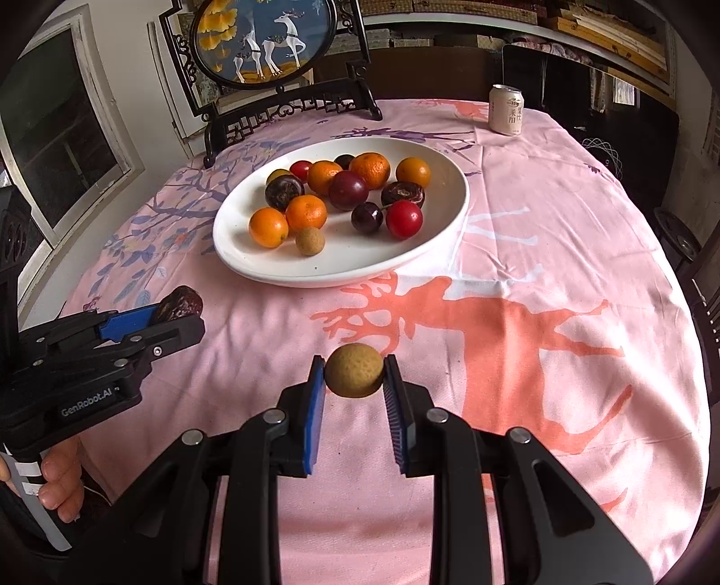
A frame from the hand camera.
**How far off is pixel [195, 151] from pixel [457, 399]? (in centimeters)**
Looks like 172.4 centimeters.

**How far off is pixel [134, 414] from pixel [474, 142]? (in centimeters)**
Looks like 53.8 centimeters.

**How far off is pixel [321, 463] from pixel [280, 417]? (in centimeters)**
Looks like 8.5 centimeters.

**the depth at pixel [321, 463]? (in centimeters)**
It's roughly 13.7 centimeters from the lens.

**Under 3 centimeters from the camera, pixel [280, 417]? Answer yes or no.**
no

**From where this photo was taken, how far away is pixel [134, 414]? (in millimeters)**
The depth is 162 millimeters.

